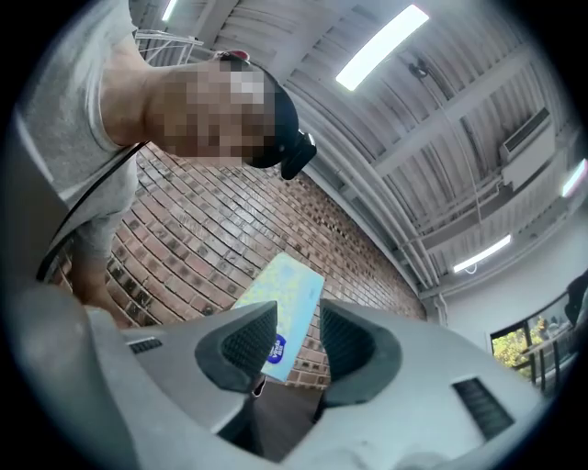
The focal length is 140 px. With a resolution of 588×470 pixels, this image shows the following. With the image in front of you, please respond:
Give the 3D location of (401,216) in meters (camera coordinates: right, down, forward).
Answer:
(1.366, -0.221, 1.519)

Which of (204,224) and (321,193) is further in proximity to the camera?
(321,193)

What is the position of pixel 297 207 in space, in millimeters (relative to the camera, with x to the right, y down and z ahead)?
(15, -197, 1059)

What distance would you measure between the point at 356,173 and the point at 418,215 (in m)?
1.34

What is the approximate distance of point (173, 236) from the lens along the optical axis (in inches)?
18.65

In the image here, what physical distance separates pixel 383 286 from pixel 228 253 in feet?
5.31

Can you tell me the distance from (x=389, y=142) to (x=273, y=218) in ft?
5.63

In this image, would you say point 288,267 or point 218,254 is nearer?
point 288,267

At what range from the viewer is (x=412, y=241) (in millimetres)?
1658

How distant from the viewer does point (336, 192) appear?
5.525 ft

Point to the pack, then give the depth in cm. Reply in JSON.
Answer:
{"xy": [281, 308], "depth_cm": 13.2}

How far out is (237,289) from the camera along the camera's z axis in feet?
1.80

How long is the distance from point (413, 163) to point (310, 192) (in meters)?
1.45

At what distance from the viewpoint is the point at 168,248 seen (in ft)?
1.46

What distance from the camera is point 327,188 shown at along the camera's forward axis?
1544mm

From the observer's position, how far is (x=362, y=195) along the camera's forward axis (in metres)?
1.53

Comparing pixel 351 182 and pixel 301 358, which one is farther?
pixel 351 182

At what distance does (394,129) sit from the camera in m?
1.21
